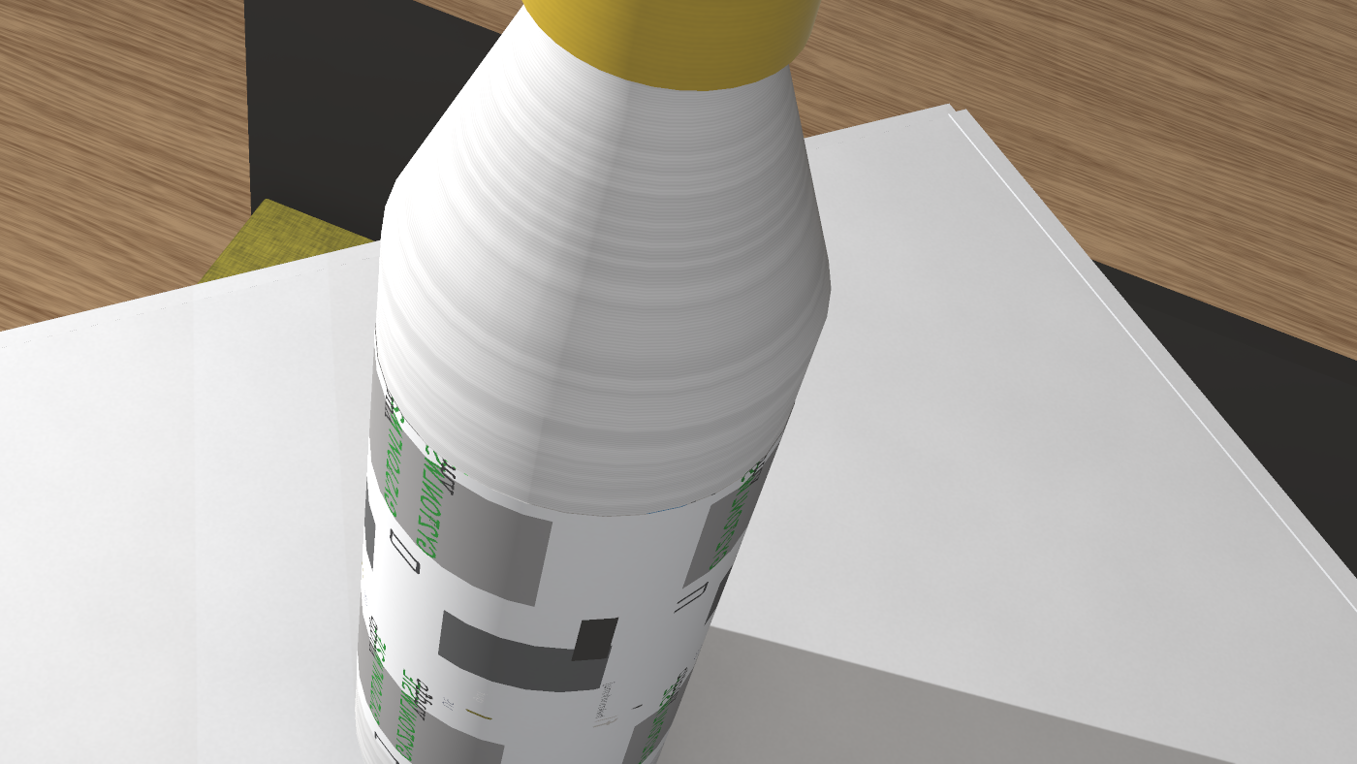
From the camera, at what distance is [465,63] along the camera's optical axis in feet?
3.019

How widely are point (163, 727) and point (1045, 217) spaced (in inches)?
8.93

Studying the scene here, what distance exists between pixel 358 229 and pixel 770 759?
0.821 m

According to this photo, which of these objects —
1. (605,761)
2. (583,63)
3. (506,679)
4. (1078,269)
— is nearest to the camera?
(583,63)

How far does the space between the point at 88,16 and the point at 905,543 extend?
2.276 metres

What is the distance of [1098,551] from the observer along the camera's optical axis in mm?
323

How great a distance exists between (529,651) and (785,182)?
7.5 centimetres

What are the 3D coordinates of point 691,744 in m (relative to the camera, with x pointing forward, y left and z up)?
(0.280, -0.002, -0.063)

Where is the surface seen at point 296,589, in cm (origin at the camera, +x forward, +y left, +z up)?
(28.5, 6.7, -3.7)

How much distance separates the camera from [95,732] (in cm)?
26.3

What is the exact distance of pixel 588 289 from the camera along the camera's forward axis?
6.51 inches

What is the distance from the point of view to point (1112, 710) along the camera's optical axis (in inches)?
11.81

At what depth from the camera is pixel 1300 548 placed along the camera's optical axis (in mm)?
333

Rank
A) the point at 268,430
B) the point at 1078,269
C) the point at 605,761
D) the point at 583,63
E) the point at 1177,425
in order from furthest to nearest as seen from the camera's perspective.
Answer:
the point at 1078,269
the point at 1177,425
the point at 268,430
the point at 605,761
the point at 583,63

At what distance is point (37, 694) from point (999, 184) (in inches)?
9.41

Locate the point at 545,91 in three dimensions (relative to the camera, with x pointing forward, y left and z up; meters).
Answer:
(0.159, 0.013, 0.028)

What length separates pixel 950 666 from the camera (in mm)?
300

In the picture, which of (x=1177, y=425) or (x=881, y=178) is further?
(x=881, y=178)

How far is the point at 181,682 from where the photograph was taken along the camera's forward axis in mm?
271

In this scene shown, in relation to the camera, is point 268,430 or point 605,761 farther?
point 268,430

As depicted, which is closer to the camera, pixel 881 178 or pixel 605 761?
pixel 605 761

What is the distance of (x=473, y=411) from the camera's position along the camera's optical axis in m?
0.177

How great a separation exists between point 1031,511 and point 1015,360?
1.57 inches
